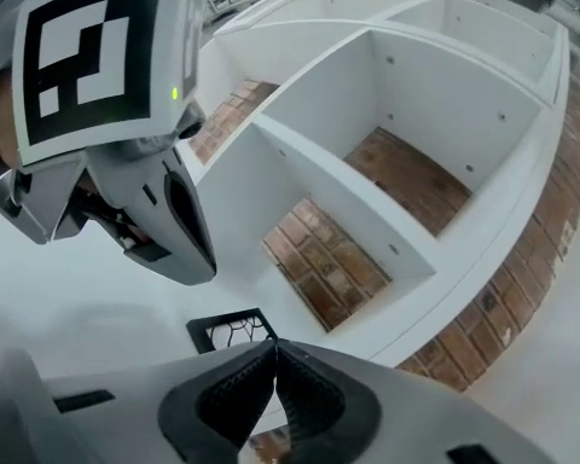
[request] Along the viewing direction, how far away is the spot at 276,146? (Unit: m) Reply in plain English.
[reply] The distance between the lens and the spot at 276,146 is 0.23 meters.
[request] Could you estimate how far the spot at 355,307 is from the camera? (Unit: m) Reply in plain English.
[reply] The depth of the spot at 355,307 is 0.39 meters.
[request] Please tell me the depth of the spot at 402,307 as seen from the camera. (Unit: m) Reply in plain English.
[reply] The distance from the camera to the spot at 402,307 is 0.10 meters.
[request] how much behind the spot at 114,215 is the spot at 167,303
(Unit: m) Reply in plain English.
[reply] Taking the spot at 114,215 as the reference, the spot at 167,303 is farther away by 0.13 meters.
